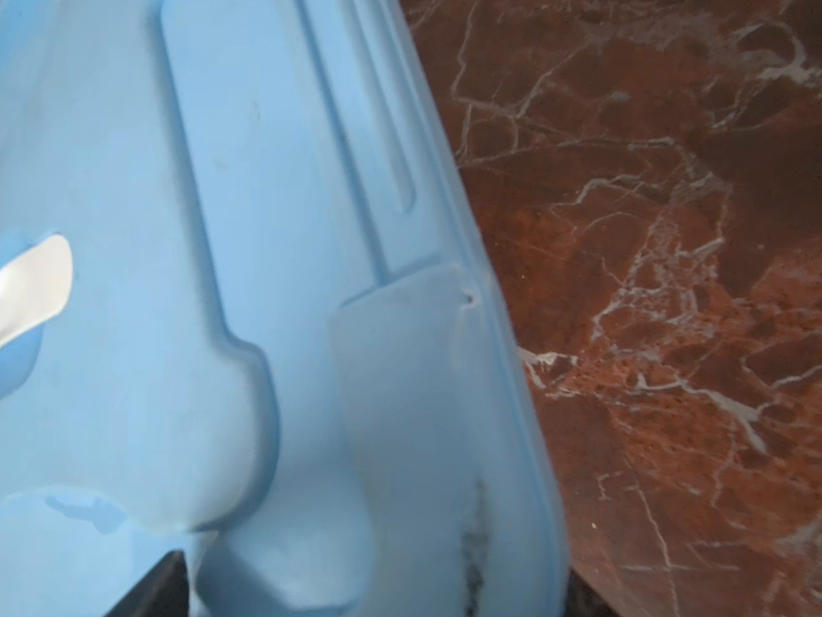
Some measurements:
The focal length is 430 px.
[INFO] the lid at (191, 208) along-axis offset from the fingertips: 5.7 centimetres
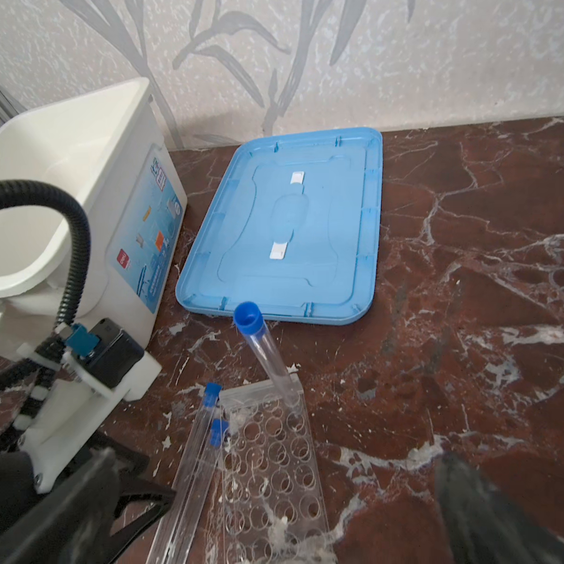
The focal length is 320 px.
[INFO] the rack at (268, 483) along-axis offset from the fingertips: 11.1 centimetres
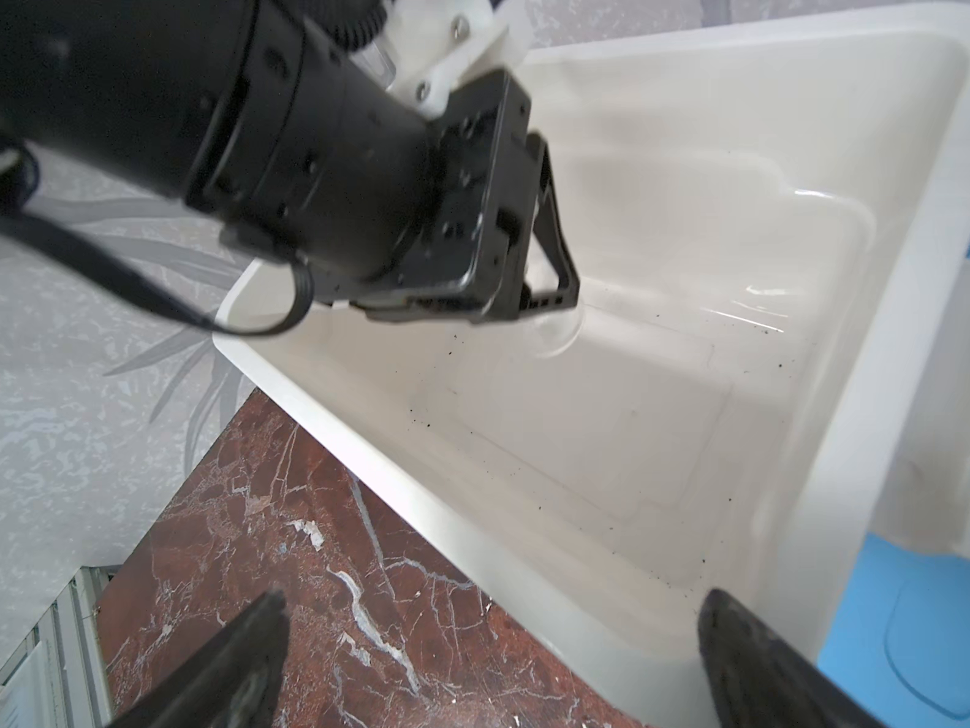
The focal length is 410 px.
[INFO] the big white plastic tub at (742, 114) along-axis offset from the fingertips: 16.8 centimetres
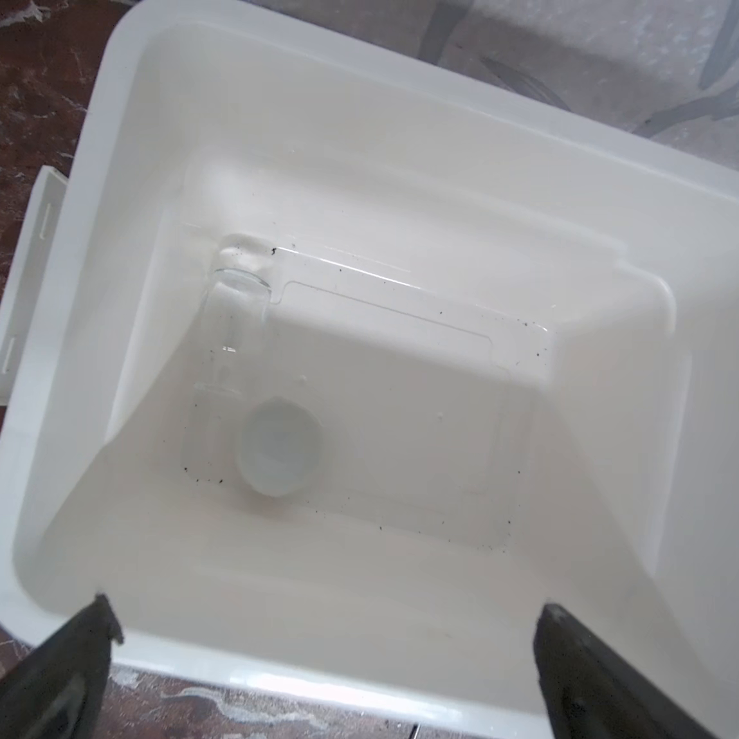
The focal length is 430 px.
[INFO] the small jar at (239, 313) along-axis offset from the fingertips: 26.0 centimetres
